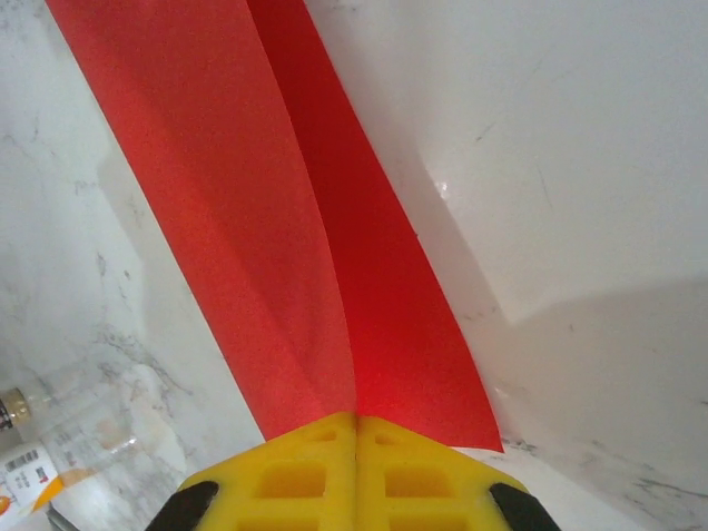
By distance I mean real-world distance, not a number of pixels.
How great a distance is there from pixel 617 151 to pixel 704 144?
0.01m

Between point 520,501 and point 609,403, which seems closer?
point 520,501

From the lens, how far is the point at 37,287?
0.29 m

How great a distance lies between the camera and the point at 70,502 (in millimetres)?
474

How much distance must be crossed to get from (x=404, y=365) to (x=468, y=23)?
7.4 cm

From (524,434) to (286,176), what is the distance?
84 mm

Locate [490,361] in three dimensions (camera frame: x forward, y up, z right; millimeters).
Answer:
(95, -21, 30)

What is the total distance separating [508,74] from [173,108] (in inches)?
4.08

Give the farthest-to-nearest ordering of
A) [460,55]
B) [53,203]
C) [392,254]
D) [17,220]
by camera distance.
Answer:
[17,220], [53,203], [392,254], [460,55]

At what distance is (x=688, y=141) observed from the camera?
0.06m

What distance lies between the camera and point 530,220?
0.08 metres

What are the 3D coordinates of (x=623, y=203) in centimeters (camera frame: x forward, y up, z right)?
(7.0, 1.0, 4.4)

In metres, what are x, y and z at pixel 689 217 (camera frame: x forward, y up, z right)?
(0.066, 0.007, 0.051)

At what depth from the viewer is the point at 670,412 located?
76mm

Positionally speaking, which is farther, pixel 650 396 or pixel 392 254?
pixel 392 254

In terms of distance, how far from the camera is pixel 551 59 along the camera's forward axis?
2.78 inches

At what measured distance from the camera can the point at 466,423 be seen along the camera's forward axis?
102 mm

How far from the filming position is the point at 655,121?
0.213ft

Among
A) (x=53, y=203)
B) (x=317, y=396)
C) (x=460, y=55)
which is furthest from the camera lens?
(x=53, y=203)

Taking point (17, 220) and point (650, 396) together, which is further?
point (17, 220)

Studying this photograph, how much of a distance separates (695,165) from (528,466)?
69mm

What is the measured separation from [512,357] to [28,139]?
250 mm

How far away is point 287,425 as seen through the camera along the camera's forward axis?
0.15 meters
